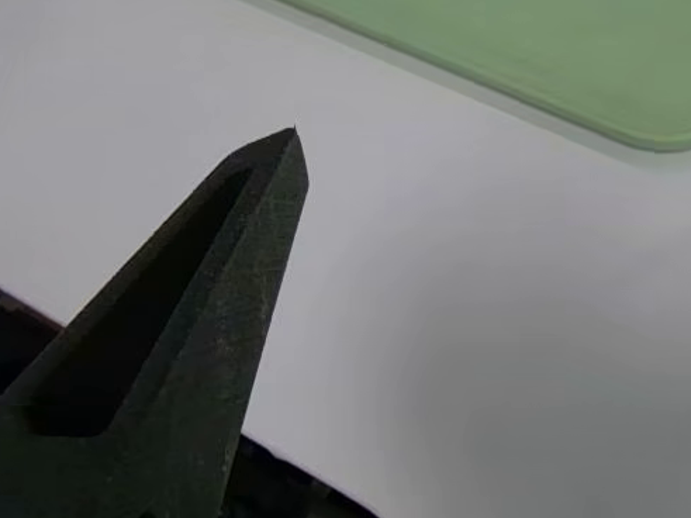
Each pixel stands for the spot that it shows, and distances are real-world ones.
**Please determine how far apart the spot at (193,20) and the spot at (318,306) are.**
About 0.141 m, straight-line.

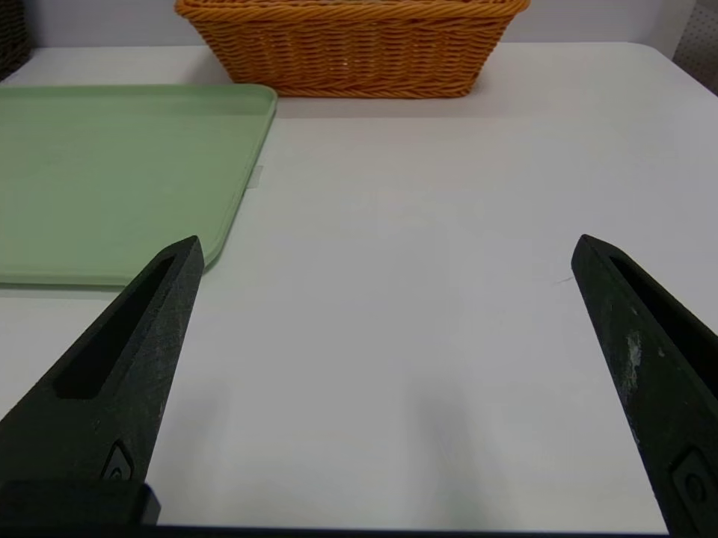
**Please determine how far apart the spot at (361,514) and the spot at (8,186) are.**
About 0.341 m, straight-line.

